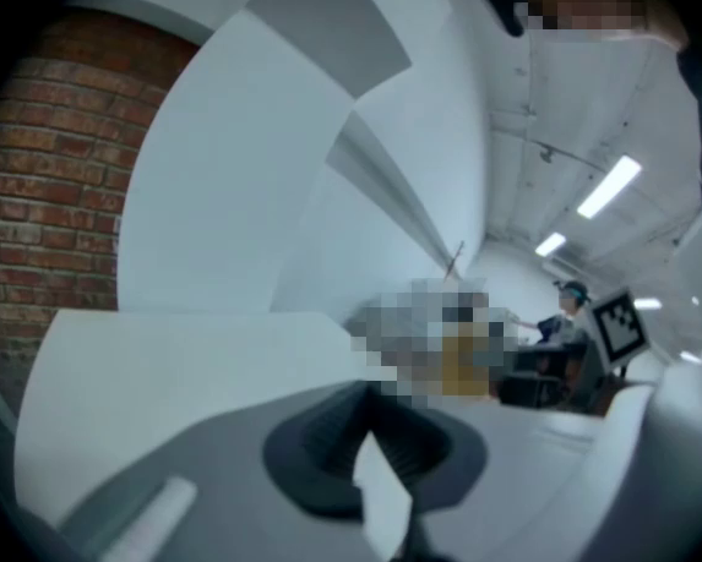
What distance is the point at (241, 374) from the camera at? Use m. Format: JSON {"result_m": 0.31}
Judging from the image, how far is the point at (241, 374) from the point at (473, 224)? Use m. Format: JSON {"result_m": 3.25}
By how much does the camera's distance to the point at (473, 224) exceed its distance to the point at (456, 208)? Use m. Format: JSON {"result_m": 0.95}
